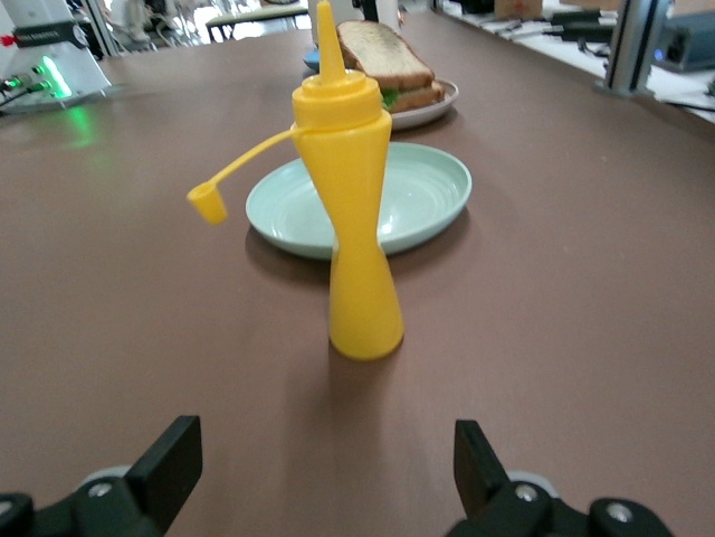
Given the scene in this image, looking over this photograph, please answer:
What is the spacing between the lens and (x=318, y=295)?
30.6cm

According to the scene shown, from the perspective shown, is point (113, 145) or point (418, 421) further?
point (113, 145)

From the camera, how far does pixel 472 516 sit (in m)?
0.121

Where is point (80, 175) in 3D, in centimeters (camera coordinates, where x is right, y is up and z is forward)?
(-37.4, 12.7, 57.3)

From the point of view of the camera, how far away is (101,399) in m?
0.252

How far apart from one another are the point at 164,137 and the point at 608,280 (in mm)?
640

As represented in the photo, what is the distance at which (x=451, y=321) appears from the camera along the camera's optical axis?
0.270 metres

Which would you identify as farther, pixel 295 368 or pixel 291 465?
pixel 295 368

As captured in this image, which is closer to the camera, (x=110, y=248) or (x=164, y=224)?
(x=110, y=248)

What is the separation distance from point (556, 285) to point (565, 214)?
98 millimetres

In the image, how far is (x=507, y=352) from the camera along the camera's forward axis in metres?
0.245

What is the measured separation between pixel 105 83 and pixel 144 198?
71.8 cm

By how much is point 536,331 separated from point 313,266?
0.167 m

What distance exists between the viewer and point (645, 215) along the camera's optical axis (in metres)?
0.341

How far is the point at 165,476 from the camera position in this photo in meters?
0.122

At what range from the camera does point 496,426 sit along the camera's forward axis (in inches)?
8.22

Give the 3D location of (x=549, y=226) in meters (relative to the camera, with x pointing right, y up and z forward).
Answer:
(0.150, 0.035, 0.343)

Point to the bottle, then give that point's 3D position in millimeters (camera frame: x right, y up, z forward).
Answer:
[358, 224], at (-1, 22, 208)
